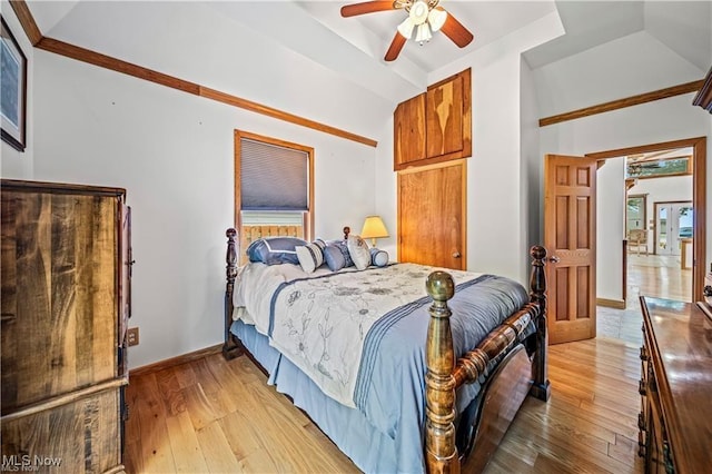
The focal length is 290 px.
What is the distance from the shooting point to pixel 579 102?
3297mm

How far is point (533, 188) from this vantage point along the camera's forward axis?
10.9ft

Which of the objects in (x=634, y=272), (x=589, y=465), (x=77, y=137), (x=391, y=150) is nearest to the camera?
(x=589, y=465)

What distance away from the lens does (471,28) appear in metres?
2.84

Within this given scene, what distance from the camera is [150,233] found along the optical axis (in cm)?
236

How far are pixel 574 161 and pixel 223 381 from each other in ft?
13.2

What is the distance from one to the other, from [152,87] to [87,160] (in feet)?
2.60

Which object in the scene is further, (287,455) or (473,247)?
(473,247)

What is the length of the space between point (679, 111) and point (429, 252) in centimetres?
276

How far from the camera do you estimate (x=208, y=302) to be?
8.87 ft

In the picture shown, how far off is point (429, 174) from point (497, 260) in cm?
137

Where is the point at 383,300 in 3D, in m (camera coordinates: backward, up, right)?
(-1.61, -0.36, 0.15)

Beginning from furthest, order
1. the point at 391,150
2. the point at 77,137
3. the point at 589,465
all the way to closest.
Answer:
1. the point at 391,150
2. the point at 77,137
3. the point at 589,465

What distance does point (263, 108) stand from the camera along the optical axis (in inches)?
119

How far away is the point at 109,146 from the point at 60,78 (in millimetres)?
484

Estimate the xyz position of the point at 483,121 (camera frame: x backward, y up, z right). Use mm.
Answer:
(-3207, 1282, 1418)

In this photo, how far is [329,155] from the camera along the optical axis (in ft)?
12.2

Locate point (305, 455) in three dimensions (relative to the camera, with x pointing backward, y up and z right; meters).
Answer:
(-1.54, -1.17, -0.27)

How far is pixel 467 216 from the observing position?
133 inches

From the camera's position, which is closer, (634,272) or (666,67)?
(666,67)

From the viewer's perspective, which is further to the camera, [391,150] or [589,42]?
[391,150]

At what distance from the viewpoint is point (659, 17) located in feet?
7.64

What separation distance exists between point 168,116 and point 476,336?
9.39 ft
